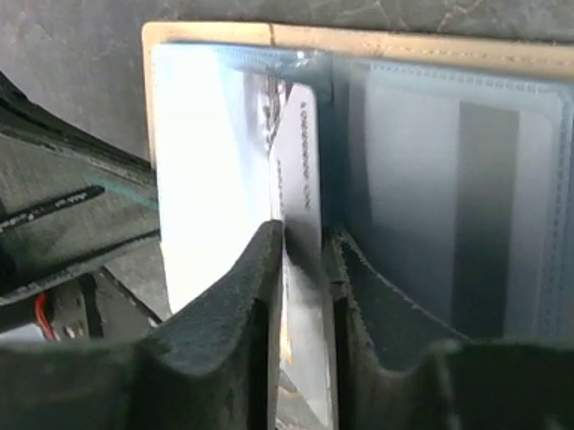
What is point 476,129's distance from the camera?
0.368 feet

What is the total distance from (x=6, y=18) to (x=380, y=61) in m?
0.34

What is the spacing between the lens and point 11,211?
0.20 metres

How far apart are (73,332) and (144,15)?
23.2cm

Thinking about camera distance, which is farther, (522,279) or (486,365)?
(522,279)

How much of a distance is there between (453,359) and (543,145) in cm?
7.9

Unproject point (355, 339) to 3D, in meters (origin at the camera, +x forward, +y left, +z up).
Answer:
(0.080, -0.009, -0.017)

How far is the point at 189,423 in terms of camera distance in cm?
4.9

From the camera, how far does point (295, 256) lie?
15.2cm

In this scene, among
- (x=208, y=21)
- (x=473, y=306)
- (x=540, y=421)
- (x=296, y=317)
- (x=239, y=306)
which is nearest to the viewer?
(x=540, y=421)

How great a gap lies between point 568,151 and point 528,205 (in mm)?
13

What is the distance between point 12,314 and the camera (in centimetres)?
39.7

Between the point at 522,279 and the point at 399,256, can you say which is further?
the point at 399,256

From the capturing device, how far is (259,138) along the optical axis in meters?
0.16

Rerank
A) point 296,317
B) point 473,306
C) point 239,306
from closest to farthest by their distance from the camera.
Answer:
point 239,306
point 473,306
point 296,317

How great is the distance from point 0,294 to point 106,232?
0.04 metres

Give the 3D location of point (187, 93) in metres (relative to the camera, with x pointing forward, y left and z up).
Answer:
(0.179, 0.030, 0.037)

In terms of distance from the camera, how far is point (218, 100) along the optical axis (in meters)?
0.17

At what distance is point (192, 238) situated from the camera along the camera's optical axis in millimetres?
193

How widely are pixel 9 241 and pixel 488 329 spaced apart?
0.16m

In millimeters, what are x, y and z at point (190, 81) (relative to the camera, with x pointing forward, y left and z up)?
(177, 29, 41)

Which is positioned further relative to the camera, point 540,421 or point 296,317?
point 296,317

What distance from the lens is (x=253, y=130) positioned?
158 millimetres
